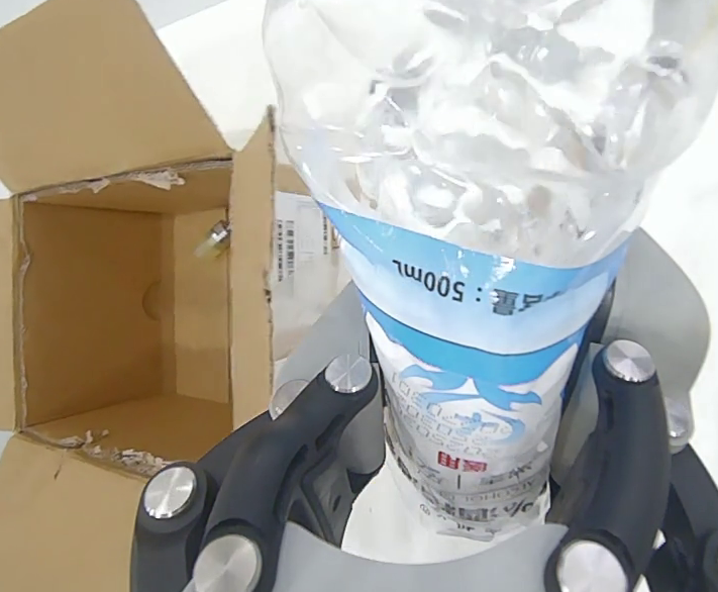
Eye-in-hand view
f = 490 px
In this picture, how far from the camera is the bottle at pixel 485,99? 0.061 m
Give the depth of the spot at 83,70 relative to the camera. 0.324 m
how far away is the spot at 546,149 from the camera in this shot 0.059 m
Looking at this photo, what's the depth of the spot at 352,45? 0.066 m
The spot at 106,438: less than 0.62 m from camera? yes
